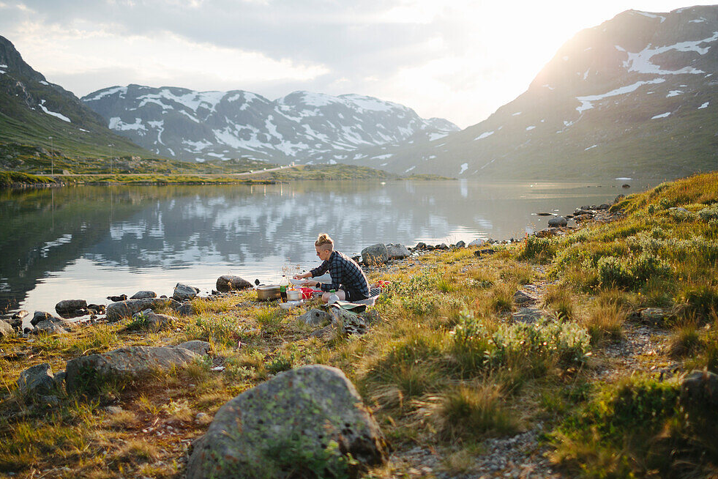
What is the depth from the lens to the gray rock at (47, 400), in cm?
613.7
